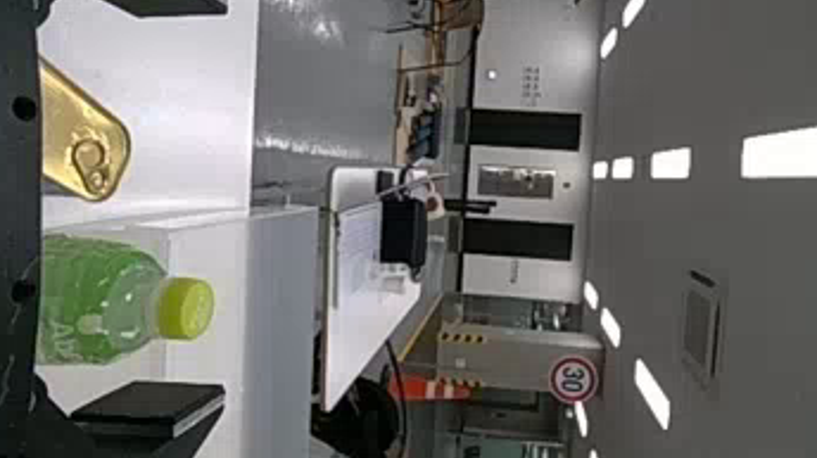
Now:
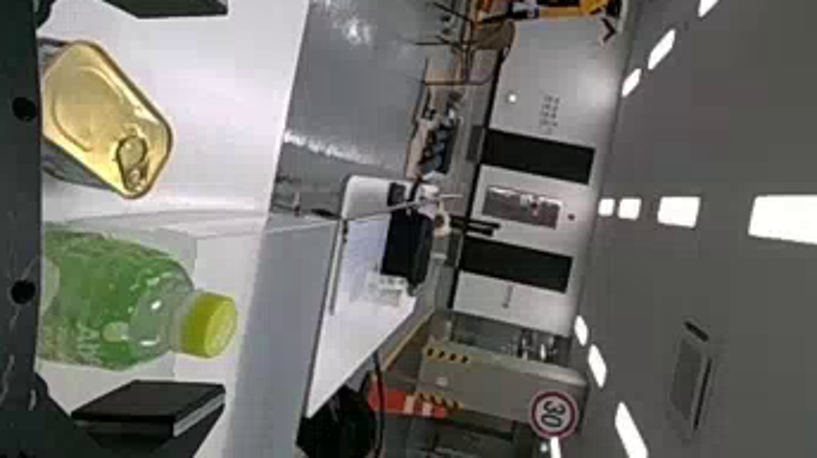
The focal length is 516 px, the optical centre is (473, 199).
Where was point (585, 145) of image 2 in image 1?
[571, 112]
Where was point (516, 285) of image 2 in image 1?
[521, 260]
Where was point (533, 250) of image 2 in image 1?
[532, 223]
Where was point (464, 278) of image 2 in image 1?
[468, 260]
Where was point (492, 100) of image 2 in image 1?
[473, 79]
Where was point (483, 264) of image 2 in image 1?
[485, 244]
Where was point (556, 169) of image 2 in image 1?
[546, 140]
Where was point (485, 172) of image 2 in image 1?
[475, 152]
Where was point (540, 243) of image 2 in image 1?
[539, 215]
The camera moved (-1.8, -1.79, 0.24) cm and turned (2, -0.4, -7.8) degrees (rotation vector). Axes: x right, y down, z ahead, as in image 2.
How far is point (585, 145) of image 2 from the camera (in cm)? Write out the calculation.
Same point in image 1: (571, 112)
Lens distortion: small
Corrected for the turn = (571, 112) rotated by (-2, 0.4, 7.8) degrees = (584, 145)
Shift in x = 584 − 585 = -1 px, too small to triangulate
Estimated depth ≈ 838.6 cm
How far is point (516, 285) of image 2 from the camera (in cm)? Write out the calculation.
Same point in image 1: (521, 260)
Lens distortion: small
Corrected for the turn = (521, 260) rotated by (-2, 0.4, 7.8) degrees = (515, 285)
Shift in x = 515 − 516 = -1 px, too small to triangulate
Estimated depth ≈ 825.5 cm
